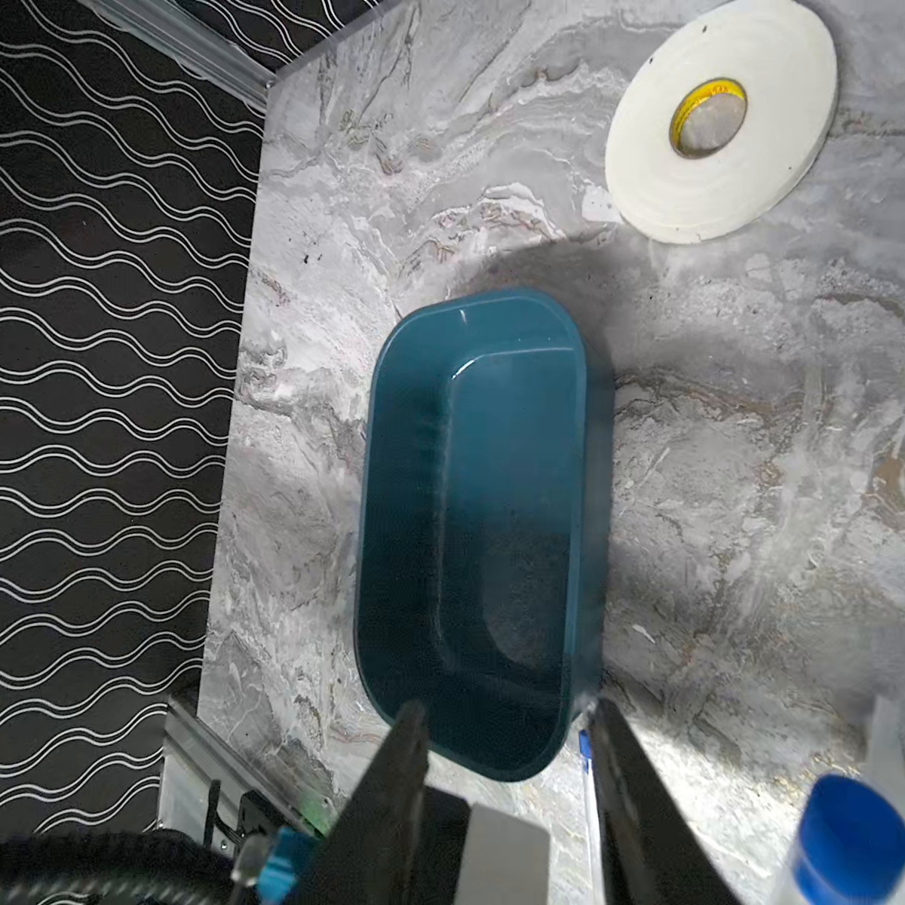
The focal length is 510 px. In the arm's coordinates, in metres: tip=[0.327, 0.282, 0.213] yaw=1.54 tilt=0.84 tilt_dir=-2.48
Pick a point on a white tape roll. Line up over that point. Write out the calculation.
White tape roll: at (757, 48)
Where the gripper would land: (745, 604)
Error right in the picture ~ 0.025 m
Error up in the picture ~ 0.270 m
Picture right, in the arm's axes = (cos(yaw), sin(yaw)) = (cos(1.54), sin(1.54)) = (0.031, 1.000)
Picture up, in the arm's axes = (-sin(yaw), cos(yaw)) = (-1.000, 0.031)
Move = error right * picture right + error up * picture up = 0.025 * (0.031, 1.000) + 0.270 * (-1.000, 0.031) = (-0.269, 0.033) m
New position = tip + move = (0.327, 0.282) + (-0.269, 0.033) = (0.058, 0.315) m
Length of the move = sqrt((-0.269)**2 + 0.033**2) = 0.271 m
Lined up already (within 0.02 m)? 0.271 >= 0.02, so no
